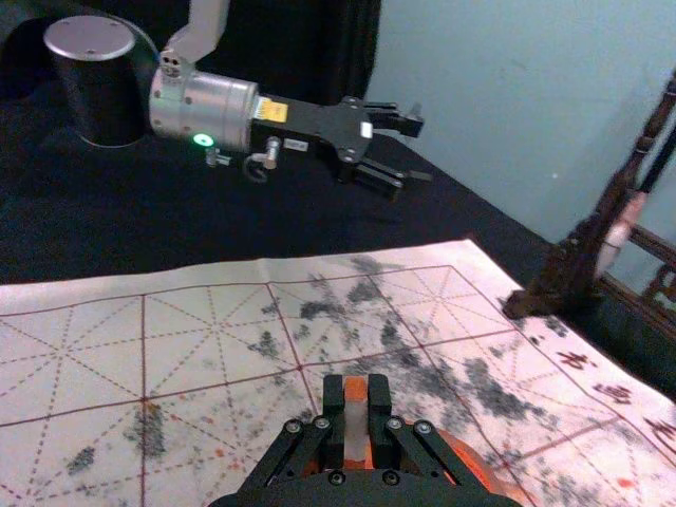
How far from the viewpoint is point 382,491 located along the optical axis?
0.094 metres

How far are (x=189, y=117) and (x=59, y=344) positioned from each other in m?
0.185

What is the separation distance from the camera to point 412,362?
306 mm

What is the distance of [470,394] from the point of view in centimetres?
28.7

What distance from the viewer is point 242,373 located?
277 mm

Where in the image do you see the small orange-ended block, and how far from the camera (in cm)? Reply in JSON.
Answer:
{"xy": [356, 426], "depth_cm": 14.6}

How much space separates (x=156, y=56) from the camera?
0.326 metres

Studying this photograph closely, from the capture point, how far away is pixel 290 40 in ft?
2.889

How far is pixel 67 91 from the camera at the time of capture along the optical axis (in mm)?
303

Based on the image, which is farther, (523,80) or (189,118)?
(523,80)

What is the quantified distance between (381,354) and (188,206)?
0.919 feet

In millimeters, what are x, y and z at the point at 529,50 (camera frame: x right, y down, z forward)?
(248, -260, 527)

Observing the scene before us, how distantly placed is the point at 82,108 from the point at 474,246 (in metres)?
0.399

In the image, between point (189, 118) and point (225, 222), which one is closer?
point (189, 118)

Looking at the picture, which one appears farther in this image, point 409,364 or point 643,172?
point 643,172

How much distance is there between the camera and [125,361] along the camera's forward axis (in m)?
0.271

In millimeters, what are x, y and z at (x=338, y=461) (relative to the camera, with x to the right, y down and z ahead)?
(1, 68, 136)

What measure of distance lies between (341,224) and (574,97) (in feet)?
1.005
